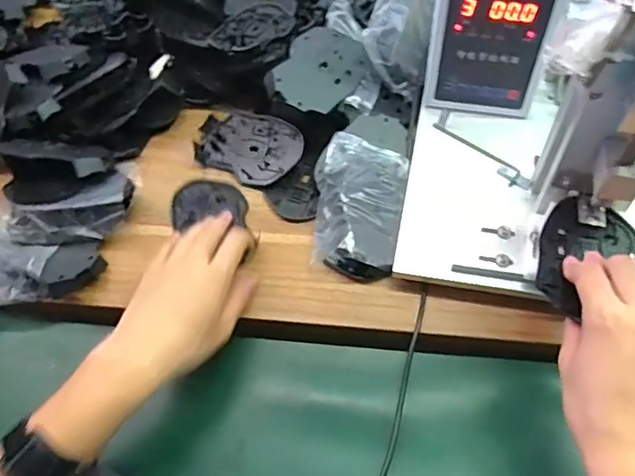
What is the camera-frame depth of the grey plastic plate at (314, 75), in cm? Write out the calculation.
Edge pixels: (346, 35), (295, 108)
True size parallel to the image plane ≈ 9.0 cm
Size in the image = √((346 − 295)² + (108 − 35)²) = 89 px
Focal length ≈ 560 px
Distance = focal length × true size ÷ size in the image = 560 × 9.0 ÷ 89 = 56.6 cm
